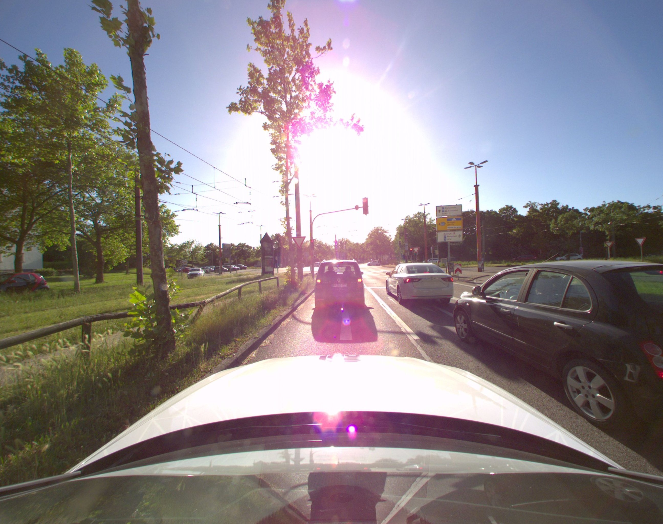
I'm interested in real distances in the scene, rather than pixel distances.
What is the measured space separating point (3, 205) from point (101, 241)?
1201 centimetres

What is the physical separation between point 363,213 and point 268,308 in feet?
37.7

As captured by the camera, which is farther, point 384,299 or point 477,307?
point 384,299

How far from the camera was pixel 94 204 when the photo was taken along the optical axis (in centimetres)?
2808

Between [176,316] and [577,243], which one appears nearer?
[176,316]

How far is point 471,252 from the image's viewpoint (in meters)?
64.6

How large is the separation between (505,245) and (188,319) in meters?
74.8

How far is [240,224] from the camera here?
22.6 meters

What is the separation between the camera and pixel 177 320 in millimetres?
3981

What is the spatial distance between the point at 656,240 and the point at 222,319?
82.3 m

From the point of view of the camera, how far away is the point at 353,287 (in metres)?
8.07

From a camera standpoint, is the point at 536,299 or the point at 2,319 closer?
the point at 536,299

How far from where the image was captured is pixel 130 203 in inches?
928

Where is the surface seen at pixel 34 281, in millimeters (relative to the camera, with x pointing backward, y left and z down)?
(-14527, 17665, 1219)

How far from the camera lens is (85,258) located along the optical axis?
115 ft

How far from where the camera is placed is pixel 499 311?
3656 mm

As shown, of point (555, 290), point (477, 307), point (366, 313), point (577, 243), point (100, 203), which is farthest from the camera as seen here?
point (577, 243)

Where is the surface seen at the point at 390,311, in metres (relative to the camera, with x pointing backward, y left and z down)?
(-7.54, -1.64, 1.53)

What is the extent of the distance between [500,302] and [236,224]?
22752 mm

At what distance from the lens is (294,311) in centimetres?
771

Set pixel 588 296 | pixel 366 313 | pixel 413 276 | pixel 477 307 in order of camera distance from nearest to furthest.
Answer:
pixel 588 296 → pixel 477 307 → pixel 366 313 → pixel 413 276

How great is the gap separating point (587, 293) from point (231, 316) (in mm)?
6057

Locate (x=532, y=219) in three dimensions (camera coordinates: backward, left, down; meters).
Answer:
(-61.53, -48.81, -10.02)
